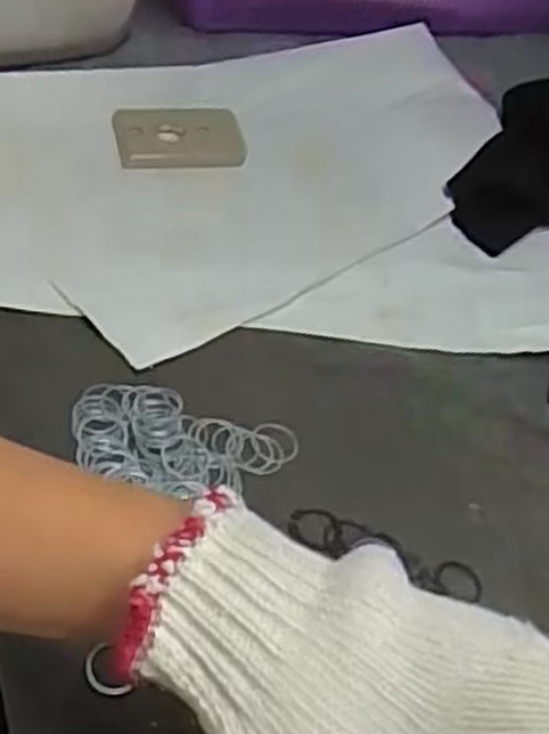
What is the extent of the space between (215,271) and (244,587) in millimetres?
289

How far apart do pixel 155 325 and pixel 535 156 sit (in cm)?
26.1

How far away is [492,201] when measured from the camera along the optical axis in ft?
1.808

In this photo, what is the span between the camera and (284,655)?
204 mm

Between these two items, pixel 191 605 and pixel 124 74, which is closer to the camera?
pixel 191 605

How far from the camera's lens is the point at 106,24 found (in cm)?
60.2

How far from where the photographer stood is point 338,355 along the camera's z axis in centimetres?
46.7

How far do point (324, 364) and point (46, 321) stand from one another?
0.142 metres

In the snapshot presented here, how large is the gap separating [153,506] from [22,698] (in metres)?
0.130

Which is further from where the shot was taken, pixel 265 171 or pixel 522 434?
pixel 265 171

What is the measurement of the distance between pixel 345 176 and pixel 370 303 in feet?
0.365

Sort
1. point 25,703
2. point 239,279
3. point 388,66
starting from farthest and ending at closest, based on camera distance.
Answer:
point 388,66, point 239,279, point 25,703

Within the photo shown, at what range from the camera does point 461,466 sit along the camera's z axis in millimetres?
434

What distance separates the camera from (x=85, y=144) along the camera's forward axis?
1.797 ft

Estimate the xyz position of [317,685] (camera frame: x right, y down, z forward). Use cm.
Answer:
(0.9, 7.1, 20.0)

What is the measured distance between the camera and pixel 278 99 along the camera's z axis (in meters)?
0.593

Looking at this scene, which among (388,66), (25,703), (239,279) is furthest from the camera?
(388,66)

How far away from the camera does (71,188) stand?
0.521 meters

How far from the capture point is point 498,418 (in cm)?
45.7

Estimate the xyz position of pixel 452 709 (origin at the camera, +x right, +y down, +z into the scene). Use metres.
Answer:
(0.039, 0.075, 0.198)

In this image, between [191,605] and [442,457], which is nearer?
[191,605]

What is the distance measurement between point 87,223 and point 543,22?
0.411 metres

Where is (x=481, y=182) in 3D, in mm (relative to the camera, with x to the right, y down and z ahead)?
(122, -109, 555)
